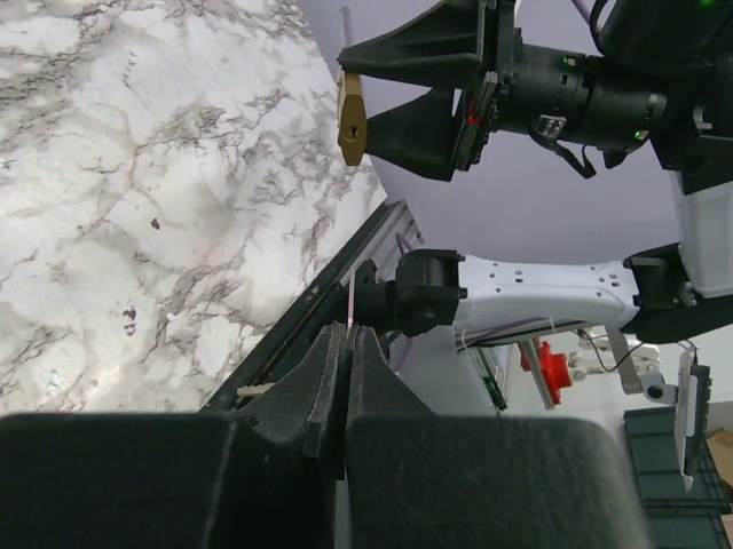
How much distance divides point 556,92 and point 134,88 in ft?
1.090

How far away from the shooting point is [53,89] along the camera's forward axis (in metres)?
0.315

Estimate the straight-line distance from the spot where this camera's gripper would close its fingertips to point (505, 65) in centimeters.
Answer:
20.4

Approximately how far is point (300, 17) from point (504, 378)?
0.903 meters

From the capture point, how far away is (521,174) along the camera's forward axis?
0.727m

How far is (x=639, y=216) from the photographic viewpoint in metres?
0.708

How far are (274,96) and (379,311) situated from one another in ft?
0.969

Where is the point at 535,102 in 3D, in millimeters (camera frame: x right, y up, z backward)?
(105, 113, -284)

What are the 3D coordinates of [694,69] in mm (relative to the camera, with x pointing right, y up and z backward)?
(191, 124, -261)

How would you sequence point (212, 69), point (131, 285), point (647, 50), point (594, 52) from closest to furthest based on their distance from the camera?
point (647, 50) → point (131, 285) → point (212, 69) → point (594, 52)

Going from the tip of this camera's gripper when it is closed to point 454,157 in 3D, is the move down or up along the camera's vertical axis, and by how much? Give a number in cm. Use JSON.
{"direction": "up", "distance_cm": 10.3}

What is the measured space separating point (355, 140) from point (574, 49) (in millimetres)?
507

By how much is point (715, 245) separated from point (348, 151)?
34.5 centimetres

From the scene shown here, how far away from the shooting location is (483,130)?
0.284 meters

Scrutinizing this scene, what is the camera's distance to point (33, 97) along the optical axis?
0.302 m

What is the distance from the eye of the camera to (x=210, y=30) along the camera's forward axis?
479mm

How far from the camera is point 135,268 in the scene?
337mm

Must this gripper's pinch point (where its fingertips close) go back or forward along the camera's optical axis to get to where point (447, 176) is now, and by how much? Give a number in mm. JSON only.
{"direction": "forward", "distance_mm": 175}

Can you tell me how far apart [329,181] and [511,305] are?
295 millimetres

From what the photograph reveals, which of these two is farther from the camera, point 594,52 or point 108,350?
point 594,52

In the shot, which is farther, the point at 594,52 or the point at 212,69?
the point at 594,52

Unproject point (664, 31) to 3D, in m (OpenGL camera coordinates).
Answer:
(0.159, 0.135, -0.240)

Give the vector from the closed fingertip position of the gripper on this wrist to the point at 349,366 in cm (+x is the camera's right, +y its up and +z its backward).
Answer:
(0.2, -0.1, 4.4)

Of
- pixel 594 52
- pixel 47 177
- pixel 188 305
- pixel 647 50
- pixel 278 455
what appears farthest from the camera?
pixel 594 52

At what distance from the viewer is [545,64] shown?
280 millimetres

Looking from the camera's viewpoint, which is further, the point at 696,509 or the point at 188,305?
the point at 696,509

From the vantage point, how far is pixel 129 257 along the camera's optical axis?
33.5 centimetres
